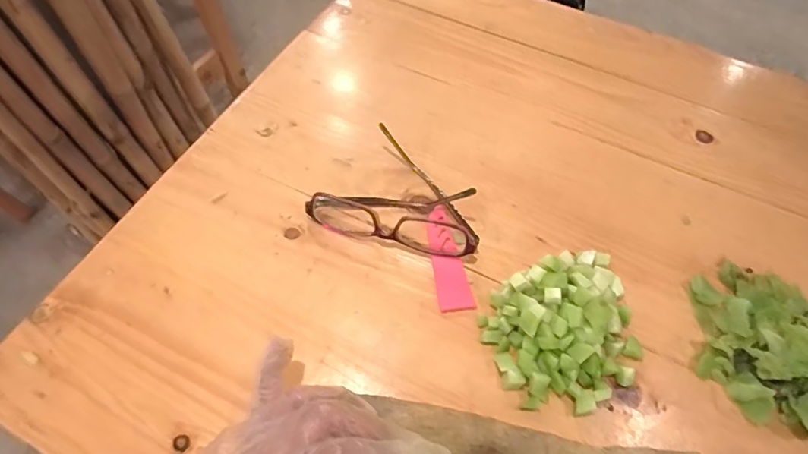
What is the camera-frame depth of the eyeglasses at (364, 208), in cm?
36.8
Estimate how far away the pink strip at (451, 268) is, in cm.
35.8
